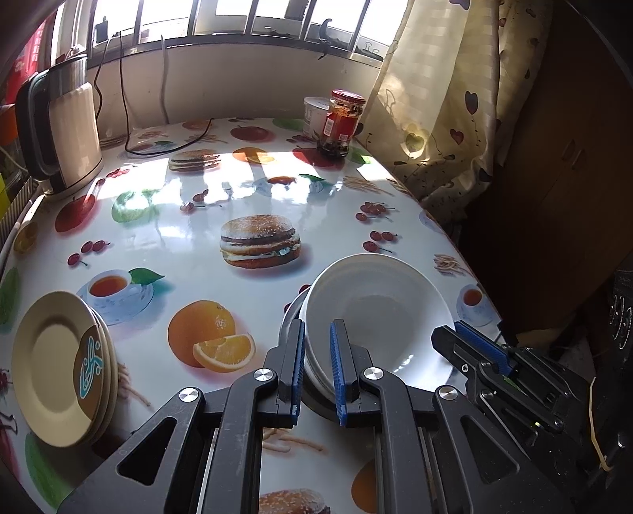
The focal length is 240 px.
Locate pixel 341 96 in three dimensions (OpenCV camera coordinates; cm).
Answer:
(4.6, -29.2, 34.5)

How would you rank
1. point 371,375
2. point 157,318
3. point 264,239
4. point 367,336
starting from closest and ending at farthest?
1. point 371,375
2. point 367,336
3. point 157,318
4. point 264,239

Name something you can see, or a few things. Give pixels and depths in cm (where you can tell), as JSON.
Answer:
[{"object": "white bowl", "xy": [380, 312], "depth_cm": 16.4}, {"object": "red-labelled jar", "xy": [342, 123], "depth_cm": 38.3}, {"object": "fruit-print table", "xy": [198, 253], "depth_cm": 24.2}, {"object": "white cup", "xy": [315, 115], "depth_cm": 43.3}, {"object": "metal bowl", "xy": [288, 316]}, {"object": "curtain", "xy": [435, 119], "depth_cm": 45.7}]

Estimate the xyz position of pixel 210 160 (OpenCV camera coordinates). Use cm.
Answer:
(-17.6, -17.6, 35.4)

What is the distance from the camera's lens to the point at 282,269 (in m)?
0.26

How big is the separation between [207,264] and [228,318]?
0.216ft

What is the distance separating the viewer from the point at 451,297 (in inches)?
11.39

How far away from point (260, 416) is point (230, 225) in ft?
0.81

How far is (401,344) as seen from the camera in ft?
0.53

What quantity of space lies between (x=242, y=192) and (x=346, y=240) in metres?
0.16

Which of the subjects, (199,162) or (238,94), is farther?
(238,94)

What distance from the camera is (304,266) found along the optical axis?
26.5 centimetres

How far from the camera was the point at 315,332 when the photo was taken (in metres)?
0.13

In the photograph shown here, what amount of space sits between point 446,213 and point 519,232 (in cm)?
45.0

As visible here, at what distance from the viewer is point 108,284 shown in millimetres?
187

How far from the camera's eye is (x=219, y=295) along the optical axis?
21.9 centimetres

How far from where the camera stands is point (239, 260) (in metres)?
0.25
